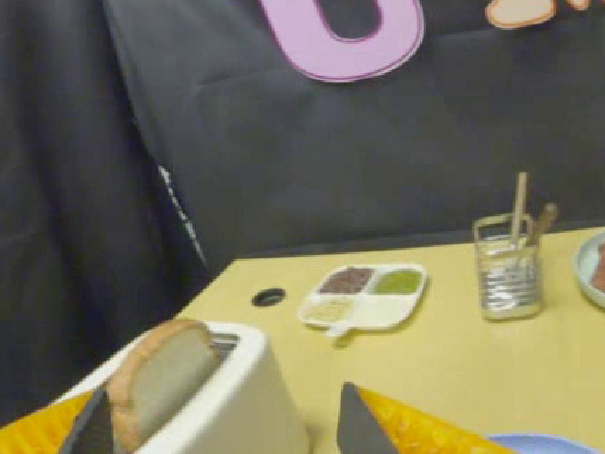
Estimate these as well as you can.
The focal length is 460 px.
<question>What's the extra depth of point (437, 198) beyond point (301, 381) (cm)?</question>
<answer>Approximately 33.2 cm</answer>
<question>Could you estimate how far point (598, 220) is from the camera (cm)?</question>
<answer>Approximately 74.5 cm</answer>
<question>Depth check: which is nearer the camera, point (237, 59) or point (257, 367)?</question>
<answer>Point (257, 367)</answer>
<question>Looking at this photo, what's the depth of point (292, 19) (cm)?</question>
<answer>Approximately 81.7 cm</answer>
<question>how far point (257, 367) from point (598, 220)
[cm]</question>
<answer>Approximately 74.2 cm</answer>
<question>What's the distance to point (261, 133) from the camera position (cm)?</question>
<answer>Approximately 92.3 cm</answer>
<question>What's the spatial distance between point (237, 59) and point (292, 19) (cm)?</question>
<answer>Approximately 15.0 cm</answer>
